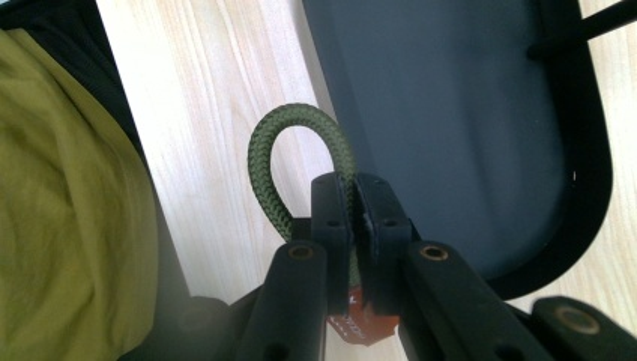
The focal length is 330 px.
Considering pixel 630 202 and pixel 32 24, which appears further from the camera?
pixel 32 24

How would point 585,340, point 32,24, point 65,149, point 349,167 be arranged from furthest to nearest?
point 32,24
point 65,149
point 349,167
point 585,340

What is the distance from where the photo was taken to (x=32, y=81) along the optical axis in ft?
0.89

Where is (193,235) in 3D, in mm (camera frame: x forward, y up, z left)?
(241, -41, 92)

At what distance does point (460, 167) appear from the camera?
0.757 ft

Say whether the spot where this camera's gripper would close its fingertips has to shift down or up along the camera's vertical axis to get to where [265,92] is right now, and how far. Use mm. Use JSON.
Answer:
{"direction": "up", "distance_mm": 68}

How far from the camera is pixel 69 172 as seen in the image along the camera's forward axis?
0.880 feet

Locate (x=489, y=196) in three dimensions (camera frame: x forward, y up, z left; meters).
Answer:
(0.232, -0.012, -0.122)

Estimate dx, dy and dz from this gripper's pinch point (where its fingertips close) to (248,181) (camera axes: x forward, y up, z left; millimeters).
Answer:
(123, 6, 59)

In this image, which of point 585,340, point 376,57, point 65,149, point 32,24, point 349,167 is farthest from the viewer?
point 32,24

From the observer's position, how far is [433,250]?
7.3 cm

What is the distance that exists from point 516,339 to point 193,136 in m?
0.23

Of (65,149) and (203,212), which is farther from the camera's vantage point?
(65,149)

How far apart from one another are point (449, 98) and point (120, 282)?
1.036 feet

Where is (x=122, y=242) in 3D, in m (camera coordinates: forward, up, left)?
(0.291, -0.056, 0.176)

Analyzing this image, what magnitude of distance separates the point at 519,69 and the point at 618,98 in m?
0.07

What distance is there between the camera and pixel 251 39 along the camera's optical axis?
0.23 meters

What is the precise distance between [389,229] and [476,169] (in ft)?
0.60

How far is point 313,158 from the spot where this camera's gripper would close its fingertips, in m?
0.12

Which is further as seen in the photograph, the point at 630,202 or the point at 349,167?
the point at 630,202

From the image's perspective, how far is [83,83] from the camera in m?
0.30

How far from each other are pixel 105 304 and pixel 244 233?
0.510 feet

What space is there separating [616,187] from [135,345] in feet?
1.40

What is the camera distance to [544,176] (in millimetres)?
229

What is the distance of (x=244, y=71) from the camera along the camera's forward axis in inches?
8.93

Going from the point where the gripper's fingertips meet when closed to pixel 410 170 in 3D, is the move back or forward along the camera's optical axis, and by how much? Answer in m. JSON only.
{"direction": "forward", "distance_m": 0.119}

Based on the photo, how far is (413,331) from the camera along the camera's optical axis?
7.0 cm
